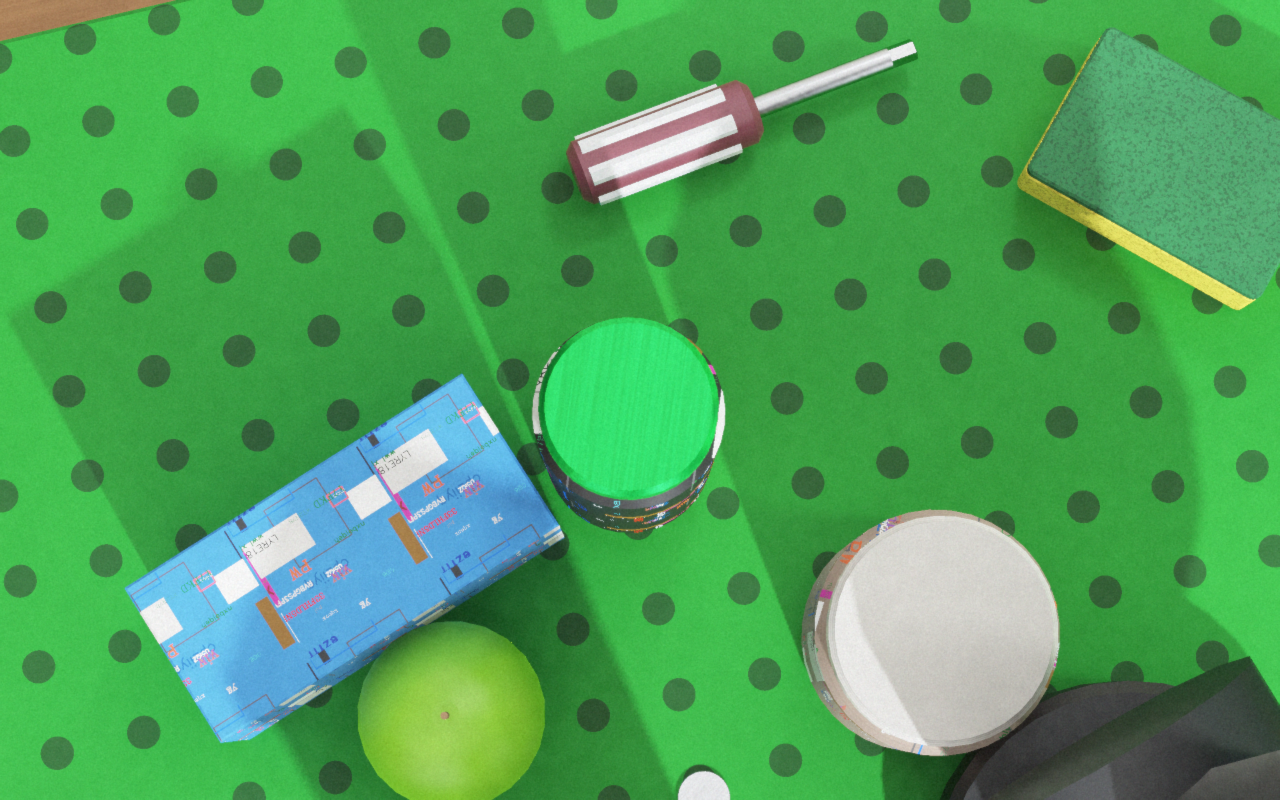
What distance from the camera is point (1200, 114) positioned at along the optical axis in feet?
3.227

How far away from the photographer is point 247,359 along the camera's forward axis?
3.299ft

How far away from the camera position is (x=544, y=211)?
1.012m

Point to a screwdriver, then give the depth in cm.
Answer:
[701, 128], 98.9 cm

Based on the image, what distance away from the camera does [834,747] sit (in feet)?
3.252

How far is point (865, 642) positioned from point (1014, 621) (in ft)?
0.161

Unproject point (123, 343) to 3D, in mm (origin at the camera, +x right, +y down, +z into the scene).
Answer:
(-188, -21, 1006)

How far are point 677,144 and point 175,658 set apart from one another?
254 mm

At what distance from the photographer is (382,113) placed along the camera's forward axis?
1.015m

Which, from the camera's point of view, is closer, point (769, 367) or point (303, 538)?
point (303, 538)

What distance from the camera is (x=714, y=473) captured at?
1.002 m

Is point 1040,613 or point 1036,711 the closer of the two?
point 1040,613

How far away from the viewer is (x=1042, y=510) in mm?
1001

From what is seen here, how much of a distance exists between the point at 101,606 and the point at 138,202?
14.8cm

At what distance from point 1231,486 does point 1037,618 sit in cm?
13.9

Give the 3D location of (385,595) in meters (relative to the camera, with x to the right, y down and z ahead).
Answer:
(-0.085, 0.065, 0.924)

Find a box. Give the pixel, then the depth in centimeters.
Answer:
(344, 562), 92.5 centimeters

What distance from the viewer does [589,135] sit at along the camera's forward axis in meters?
0.996
